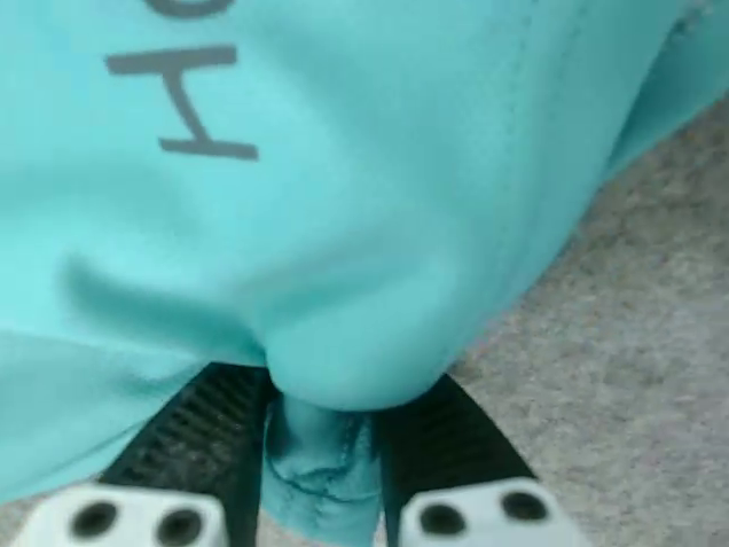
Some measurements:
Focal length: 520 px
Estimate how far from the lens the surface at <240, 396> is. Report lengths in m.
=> Roughly 0.102m.
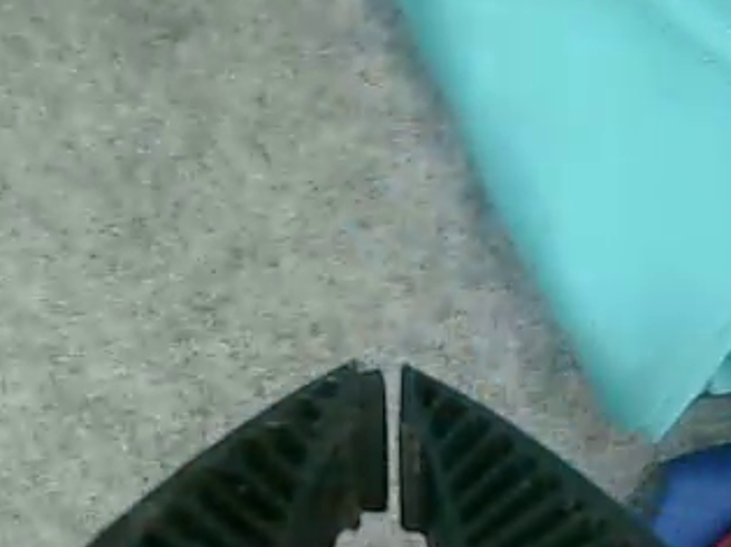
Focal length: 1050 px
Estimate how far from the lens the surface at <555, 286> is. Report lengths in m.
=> Roughly 0.228m.
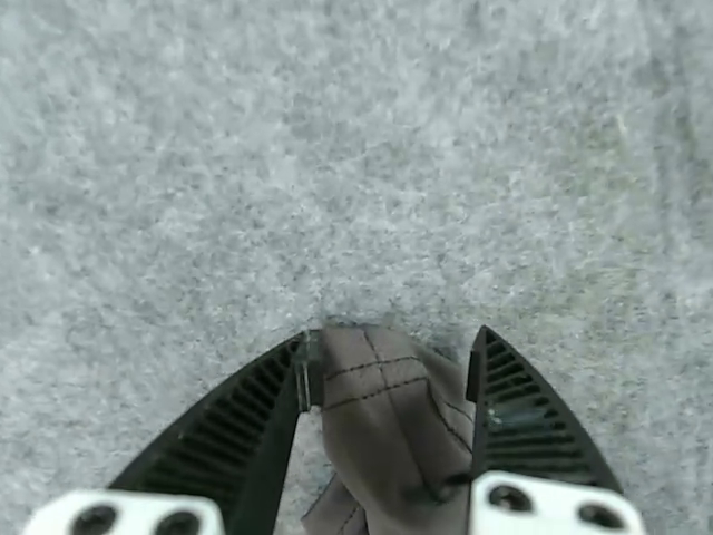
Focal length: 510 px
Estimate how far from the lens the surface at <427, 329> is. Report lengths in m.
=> Roughly 0.135m.
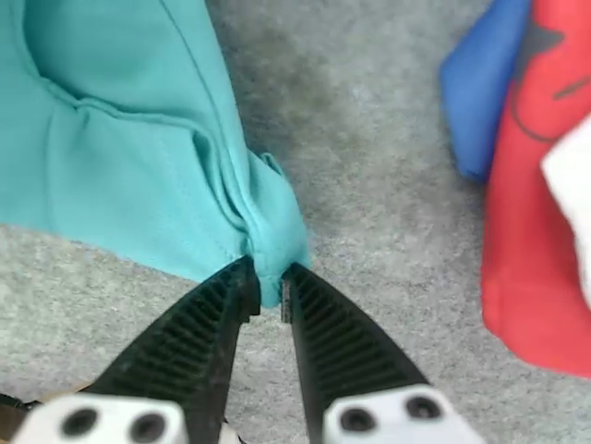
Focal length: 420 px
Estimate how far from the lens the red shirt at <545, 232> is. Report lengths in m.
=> Roughly 0.115m.
